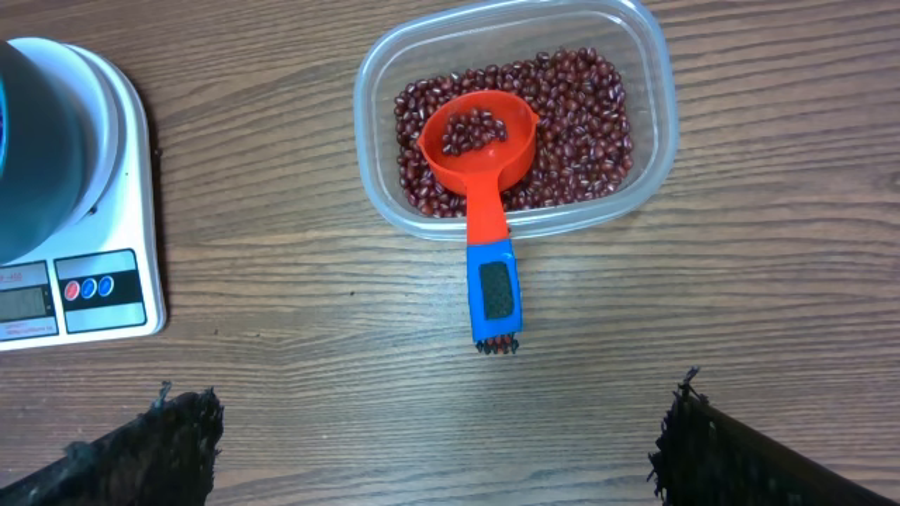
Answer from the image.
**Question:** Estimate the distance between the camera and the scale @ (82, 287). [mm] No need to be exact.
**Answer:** 326

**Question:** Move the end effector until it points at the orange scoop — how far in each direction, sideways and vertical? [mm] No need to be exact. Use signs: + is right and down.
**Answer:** (16, -10)

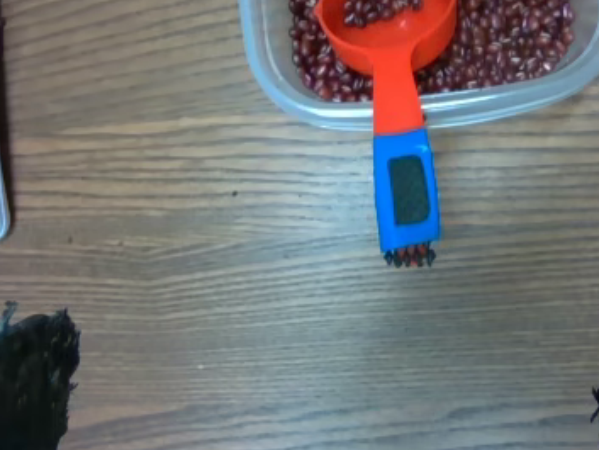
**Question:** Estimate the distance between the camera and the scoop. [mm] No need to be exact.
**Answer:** 201

